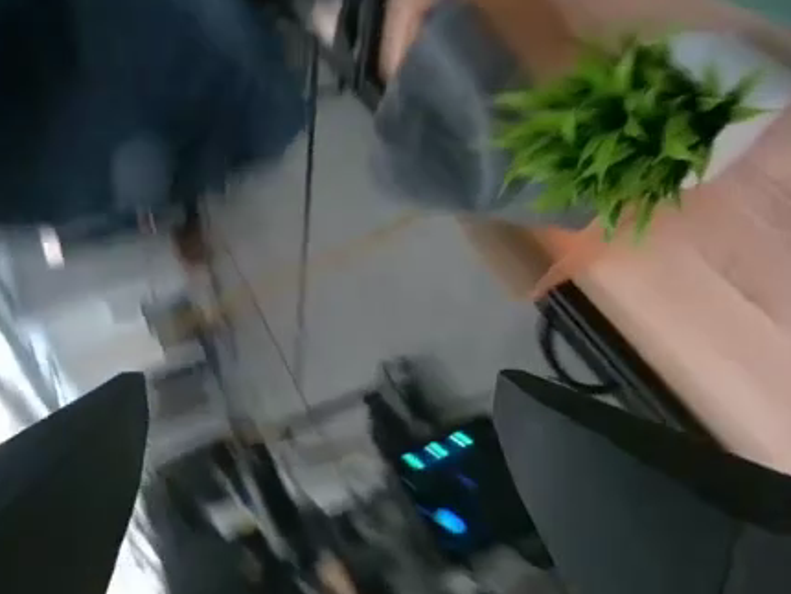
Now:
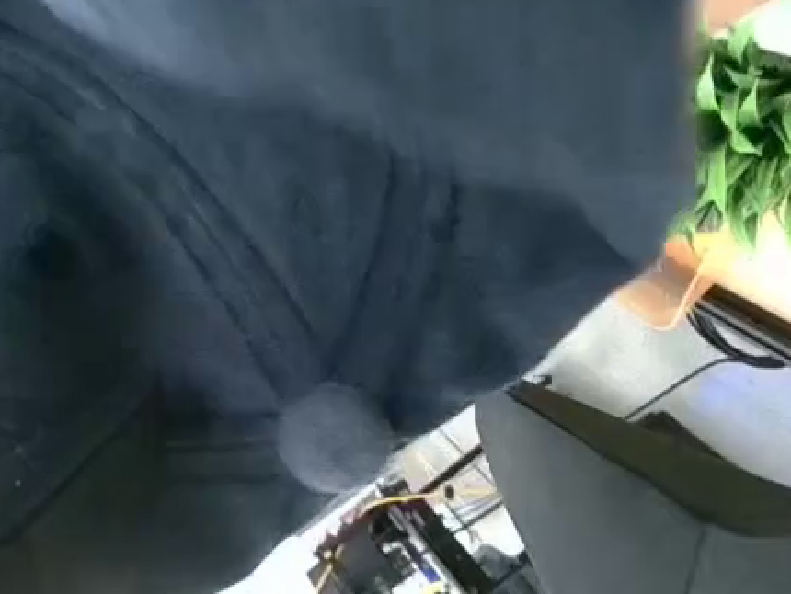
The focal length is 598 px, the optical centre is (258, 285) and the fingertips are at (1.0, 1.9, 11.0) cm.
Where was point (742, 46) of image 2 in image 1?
[659, 51]
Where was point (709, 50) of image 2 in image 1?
[632, 47]
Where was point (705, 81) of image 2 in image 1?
[619, 71]
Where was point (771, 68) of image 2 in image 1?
[672, 76]
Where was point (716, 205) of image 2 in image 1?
[597, 179]
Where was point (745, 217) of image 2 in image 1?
[614, 201]
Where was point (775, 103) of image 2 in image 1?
[666, 105]
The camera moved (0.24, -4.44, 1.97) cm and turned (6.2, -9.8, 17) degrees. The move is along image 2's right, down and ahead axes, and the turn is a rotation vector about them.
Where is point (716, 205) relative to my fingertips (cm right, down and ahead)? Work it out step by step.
Same point in image 1: (597, 179)
Lens distortion: small
With the camera's turn undone = (597, 179) rotated by (-6.2, 9.8, -17) degrees = (693, 117)
Parallax in y = 117 - 205 = -88 px
Pixels from centre = 117 - 285 = -168 px
Depth = (focal length * move down - pixels from centre * move ahead) / parallax = (598 * (-4.44) - (-168) * 1.97) / (-88) = (-2655.12 - (-330.96)) / (-88) = -2324.16 / (-88) = 26.4 cm
Right of the camera: about 20.5 cm
Down from the camera: about -3.6 cm
Offset = (right, down, depth) - fingertips = (20.5, -3.6, 26.4) - (1.0, 1.9, 11.0) = (19.5, -5.5, 15.4) cm
Is that point where the fingertips would close? no
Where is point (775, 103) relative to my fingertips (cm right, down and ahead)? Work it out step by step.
Same point in image 1: (666, 105)
Lens distortion: small
With the camera's turn undone = (666, 105) rotated by (-6.2, 9.8, -17) degrees = (742, 17)
Parallax in y = 17 - 103 = -86 px
Pixels from centre = 17 - 285 = -268 px
Depth = (focal length * move down - pixels from centre * move ahead) / parallax = (598 * (-4.44) - (-268) * 1.97) / (-86) = (-2655.12 - (-527.96)) / (-86) = -2127.16 / (-86) = 24.7 cm
Right of the camera: about 21.6 cm
Down from the camera: about -7.6 cm
Offset = (right, down, depth) - fingertips = (21.6, -7.6, 24.7) - (1.0, 1.9, 11.0) = (20.6, -9.5, 13.7) cm
Is that point where the fingertips would close? no
